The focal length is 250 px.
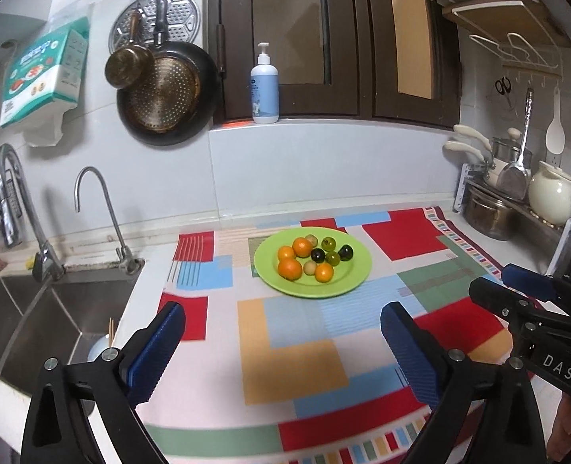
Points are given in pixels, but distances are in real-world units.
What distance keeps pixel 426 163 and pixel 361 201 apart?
23.2 centimetres

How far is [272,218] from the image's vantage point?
1.870 feet

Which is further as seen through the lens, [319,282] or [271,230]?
[271,230]

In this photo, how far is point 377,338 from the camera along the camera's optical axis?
0.998ft

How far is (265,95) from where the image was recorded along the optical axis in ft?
1.488

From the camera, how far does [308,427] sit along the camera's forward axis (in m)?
0.201

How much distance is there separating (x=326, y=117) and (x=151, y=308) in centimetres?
56.3

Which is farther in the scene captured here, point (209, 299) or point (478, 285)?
point (209, 299)

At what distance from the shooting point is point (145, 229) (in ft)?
1.731

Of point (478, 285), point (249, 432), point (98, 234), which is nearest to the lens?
point (478, 285)

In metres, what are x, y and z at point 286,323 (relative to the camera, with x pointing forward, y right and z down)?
(0.339, 0.002, 0.133)

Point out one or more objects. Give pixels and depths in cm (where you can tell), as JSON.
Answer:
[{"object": "steel sink", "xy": [47, 315]}, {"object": "cream teapot", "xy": [550, 195]}, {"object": "soap bottle", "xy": [265, 88], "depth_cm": 44.4}, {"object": "colourful patchwork cloth", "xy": [298, 354], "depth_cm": 29.2}, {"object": "green plate", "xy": [360, 261], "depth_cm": 44.0}]

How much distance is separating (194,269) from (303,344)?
0.263 meters

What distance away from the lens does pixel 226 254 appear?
500mm

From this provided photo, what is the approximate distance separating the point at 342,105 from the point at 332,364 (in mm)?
563

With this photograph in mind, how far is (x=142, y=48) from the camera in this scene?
0.295m

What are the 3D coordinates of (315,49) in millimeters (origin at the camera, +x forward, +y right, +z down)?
(478, 74, -449)

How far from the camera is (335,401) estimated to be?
0.228 m
